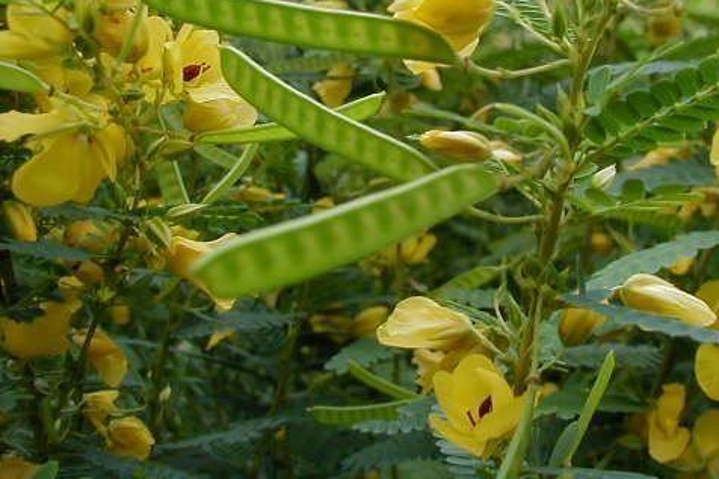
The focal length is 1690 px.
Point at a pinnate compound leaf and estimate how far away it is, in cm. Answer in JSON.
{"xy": [662, 256], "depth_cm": 33.2}
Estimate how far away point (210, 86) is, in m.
0.311
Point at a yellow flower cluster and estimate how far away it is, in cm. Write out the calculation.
Location: (455, 373)
Edge pixels: (405, 299), (500, 440)
Apparent size = √((500 - 405)² + (440 - 299)²) = 170 px
Real size ≈ 2.9 cm
Depth = focal length · real size / apparent size = 1690 · 2.9 / 170 = 28.8 cm
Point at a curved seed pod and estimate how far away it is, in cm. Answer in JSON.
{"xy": [289, 20], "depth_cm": 26.3}
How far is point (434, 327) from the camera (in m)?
0.296
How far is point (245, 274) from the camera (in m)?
0.239
